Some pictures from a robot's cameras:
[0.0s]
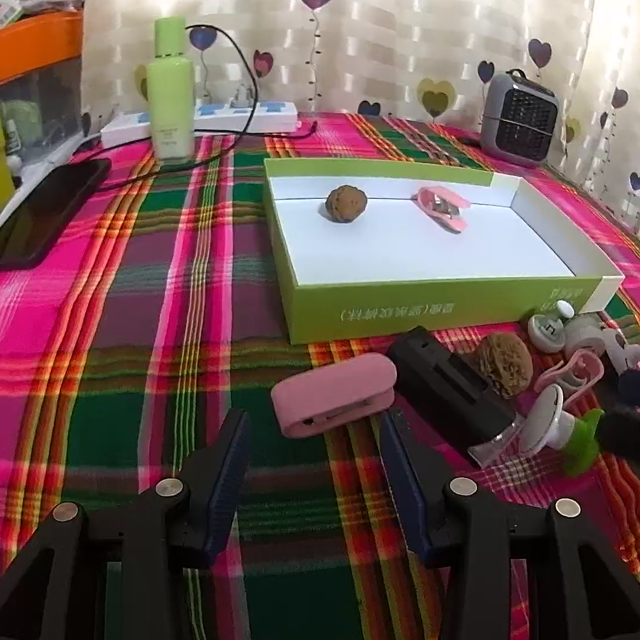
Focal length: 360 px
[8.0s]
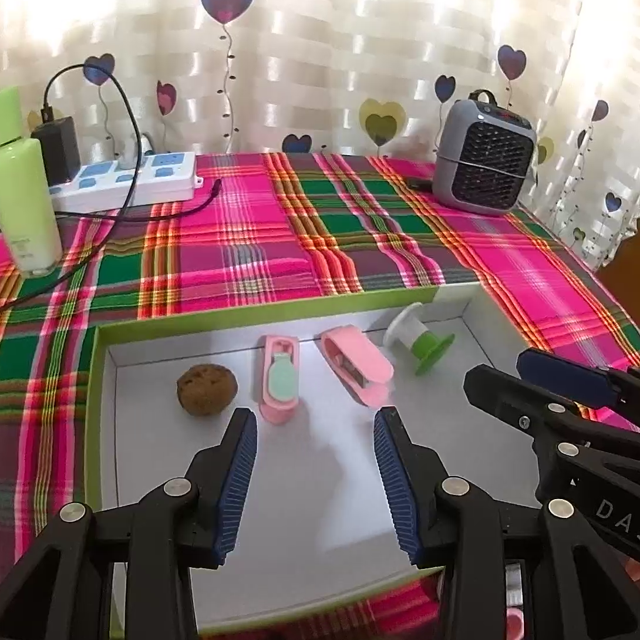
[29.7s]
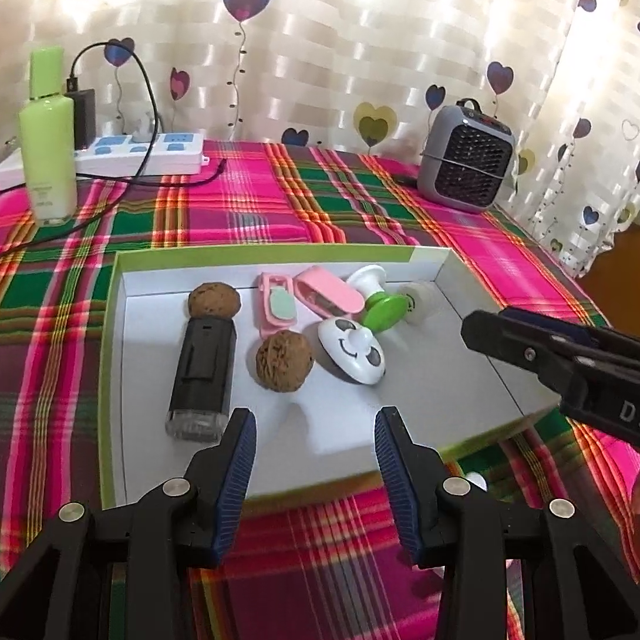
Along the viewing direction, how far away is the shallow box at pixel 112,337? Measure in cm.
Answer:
15.8 centimeters
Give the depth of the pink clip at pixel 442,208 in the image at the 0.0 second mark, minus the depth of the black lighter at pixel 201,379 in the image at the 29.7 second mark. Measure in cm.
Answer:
10.3 centimeters
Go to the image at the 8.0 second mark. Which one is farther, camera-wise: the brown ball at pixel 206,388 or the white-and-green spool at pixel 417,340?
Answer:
the white-and-green spool
